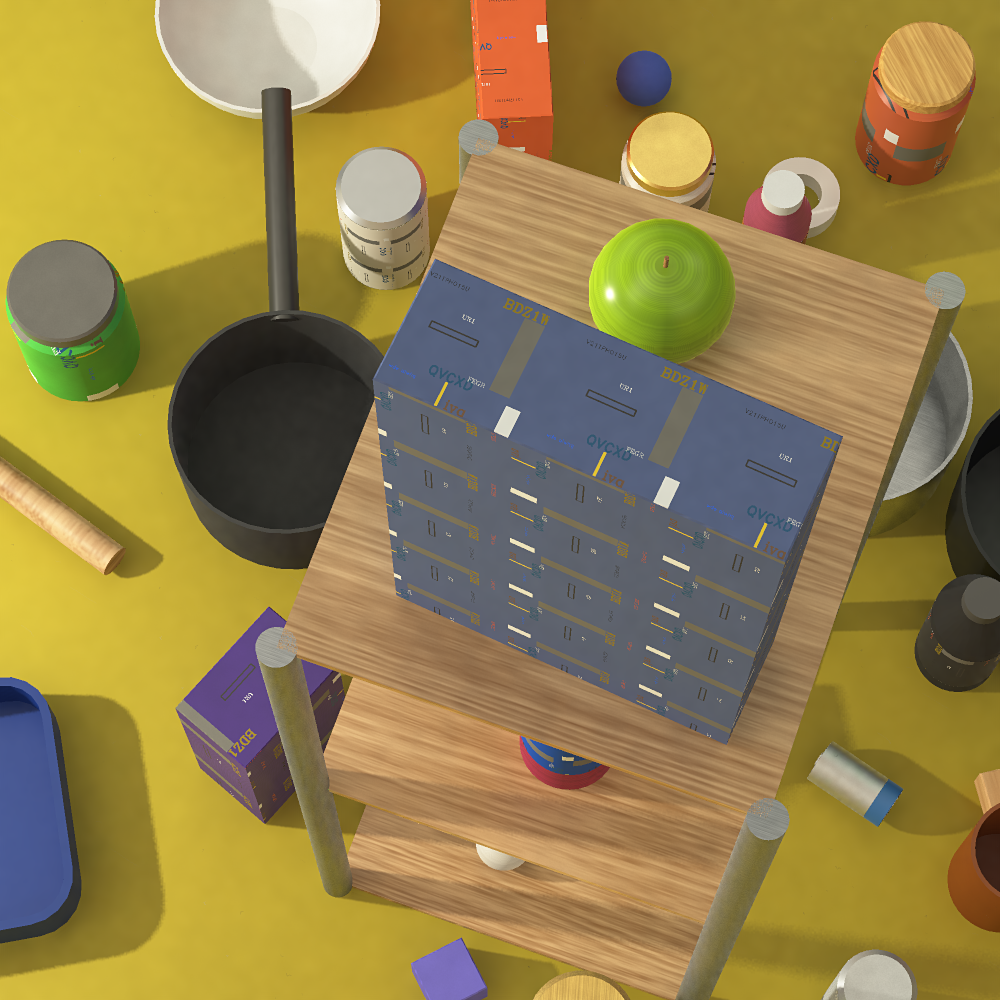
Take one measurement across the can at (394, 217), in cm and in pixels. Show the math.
Actual span ~ 6.4 cm
Edge pixels: (339, 221), (427, 215)
Span in the image = sqrt((427 - 339)**2 + (221 - 215)**2) = 88 px
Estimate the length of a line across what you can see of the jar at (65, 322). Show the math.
Actual span ~ 8.4 cm
Edge pixels: (18, 343), (127, 297)
Span in the image = sqrt((127 - 18)**2 + (343 - 297)**2) = 118 px
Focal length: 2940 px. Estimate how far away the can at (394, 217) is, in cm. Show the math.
Depth = focal length * actual span / span in the image = 2940 * 6.4 / 88 = 213.8 cm
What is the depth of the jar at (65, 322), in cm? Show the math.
Depth = focal length * actual span / span in the image = 2940 * 8.4 / 118 = 209.3 cm
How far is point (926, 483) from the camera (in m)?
2.088
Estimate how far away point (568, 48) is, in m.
2.297
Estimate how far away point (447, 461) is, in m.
1.260
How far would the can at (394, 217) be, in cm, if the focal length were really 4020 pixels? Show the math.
Depth = focal length * actual span / span in the image = 4020 * 6.4 / 88 = 292.4 cm
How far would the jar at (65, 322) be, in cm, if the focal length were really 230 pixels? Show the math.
Depth = focal length * actual span / span in the image = 230 * 8.4 / 118 = 16.4 cm
